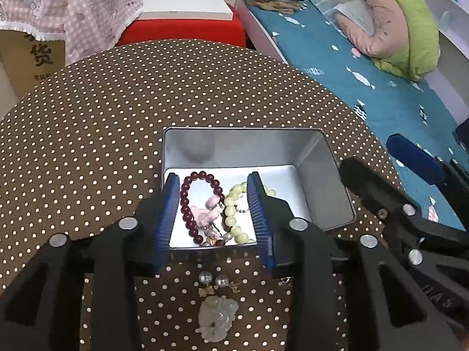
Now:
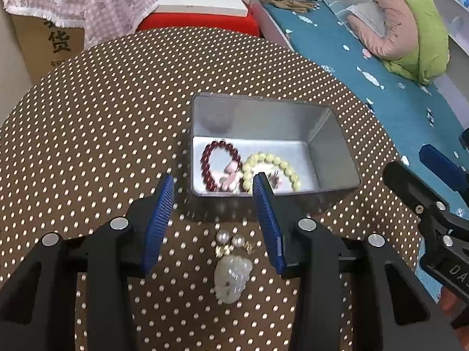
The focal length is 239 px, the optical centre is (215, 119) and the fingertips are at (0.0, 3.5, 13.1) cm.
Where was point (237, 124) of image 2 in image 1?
[217, 153]
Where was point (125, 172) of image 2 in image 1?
[107, 194]
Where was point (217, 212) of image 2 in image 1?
[199, 253]
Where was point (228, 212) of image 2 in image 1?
[210, 252]
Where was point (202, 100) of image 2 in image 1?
[176, 133]
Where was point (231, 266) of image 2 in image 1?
[216, 307]
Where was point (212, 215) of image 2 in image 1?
[193, 255]
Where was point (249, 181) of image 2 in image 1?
[231, 218]
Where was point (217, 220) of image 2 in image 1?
[199, 260]
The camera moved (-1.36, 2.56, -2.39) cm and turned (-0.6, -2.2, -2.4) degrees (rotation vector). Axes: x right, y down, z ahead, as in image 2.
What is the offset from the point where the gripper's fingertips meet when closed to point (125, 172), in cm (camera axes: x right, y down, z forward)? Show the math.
Same point in image 1: (107, 194)
Lens distortion: too large to triangulate
Depth by eye ≈ 22.3 cm
Right of the camera ≈ -8.9 cm
Down from the camera ≈ 5.3 cm
Offset = (right, down, depth) - fingertips = (-8.9, 5.3, 22.3) - (0.0, 3.5, 13.1) = (-8.9, 1.8, 9.2) cm
Is that point where the fingertips would close? no
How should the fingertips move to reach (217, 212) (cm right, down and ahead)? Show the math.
Same point in image 1: (199, 253)
Lens distortion: too large to triangulate
Depth by eye ≈ 17.9 cm
Right of the camera ≈ 0.2 cm
Down from the camera ≈ 7.4 cm
Offset = (right, down, depth) - fingertips = (0.2, 7.4, 17.9) - (0.0, 3.5, 13.1) = (0.2, 3.9, 4.8) cm
Is that point where the fingertips would close? no
